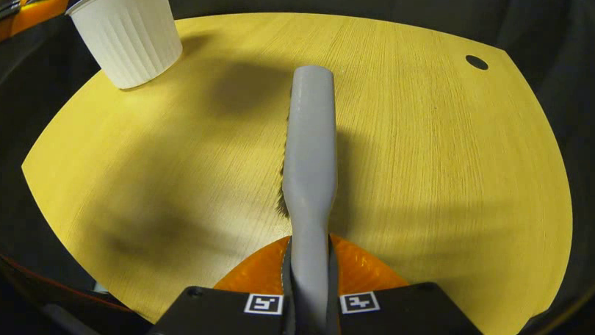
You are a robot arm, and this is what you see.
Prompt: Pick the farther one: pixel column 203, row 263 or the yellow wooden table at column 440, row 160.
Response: the yellow wooden table at column 440, row 160

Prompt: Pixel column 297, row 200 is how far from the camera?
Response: 11.4 cm

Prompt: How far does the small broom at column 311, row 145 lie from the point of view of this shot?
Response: 12.2 cm

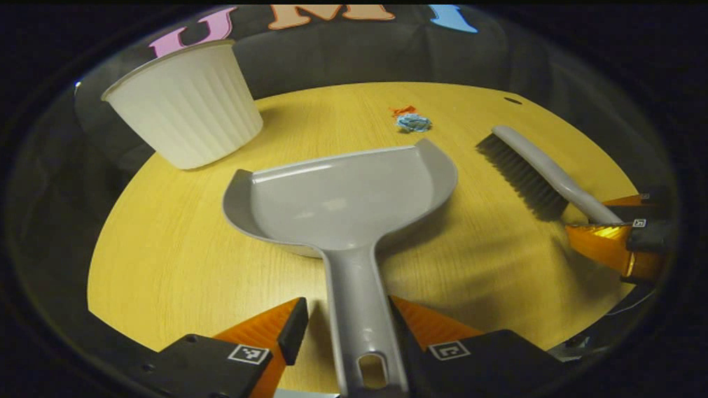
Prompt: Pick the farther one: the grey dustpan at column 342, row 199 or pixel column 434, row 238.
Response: the grey dustpan at column 342, row 199

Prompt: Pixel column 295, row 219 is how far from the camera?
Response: 19.7 cm

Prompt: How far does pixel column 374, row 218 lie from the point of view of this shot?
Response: 19.0 cm

